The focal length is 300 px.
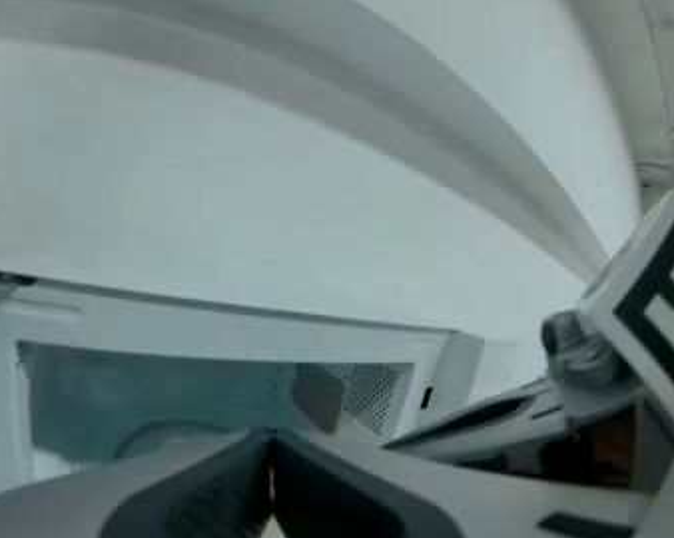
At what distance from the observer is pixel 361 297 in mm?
666

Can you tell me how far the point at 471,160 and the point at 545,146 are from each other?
24.6 centimetres

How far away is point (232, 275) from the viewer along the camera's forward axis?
1.621 ft

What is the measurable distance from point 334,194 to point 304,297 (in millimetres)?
217

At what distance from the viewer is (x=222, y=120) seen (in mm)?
462

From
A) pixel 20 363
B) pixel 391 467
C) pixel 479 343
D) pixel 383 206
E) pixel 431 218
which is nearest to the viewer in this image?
pixel 391 467

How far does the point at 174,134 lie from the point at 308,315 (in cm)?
41.7

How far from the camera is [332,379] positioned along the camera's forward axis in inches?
13.31

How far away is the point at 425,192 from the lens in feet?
2.51

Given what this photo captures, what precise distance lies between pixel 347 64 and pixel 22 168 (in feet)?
2.11

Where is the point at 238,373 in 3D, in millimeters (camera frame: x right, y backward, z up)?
(-144, -415, -158)

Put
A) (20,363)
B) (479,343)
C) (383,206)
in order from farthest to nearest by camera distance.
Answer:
(383,206) > (479,343) > (20,363)

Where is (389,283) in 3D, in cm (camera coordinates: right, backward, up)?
(12.4, -71.3, -3.5)

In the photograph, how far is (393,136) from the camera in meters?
0.69

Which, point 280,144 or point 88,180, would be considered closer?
point 88,180

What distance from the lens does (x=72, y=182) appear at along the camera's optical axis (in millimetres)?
332

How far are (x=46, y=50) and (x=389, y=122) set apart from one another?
0.69 metres

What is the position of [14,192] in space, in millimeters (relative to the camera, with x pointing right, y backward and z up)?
(-457, -280, 122)

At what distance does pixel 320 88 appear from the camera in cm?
56.7

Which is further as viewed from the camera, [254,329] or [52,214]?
[52,214]

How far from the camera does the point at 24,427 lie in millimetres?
100

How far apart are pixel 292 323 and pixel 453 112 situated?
749 millimetres

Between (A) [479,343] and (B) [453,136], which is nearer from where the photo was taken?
(A) [479,343]
